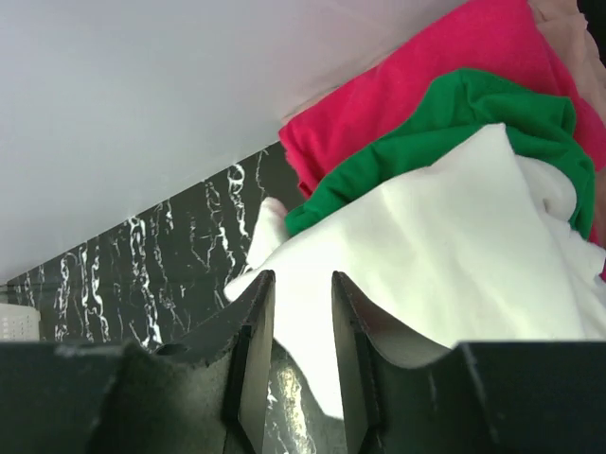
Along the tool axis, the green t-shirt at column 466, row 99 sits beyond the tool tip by 11 cm.
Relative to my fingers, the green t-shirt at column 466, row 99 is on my right.
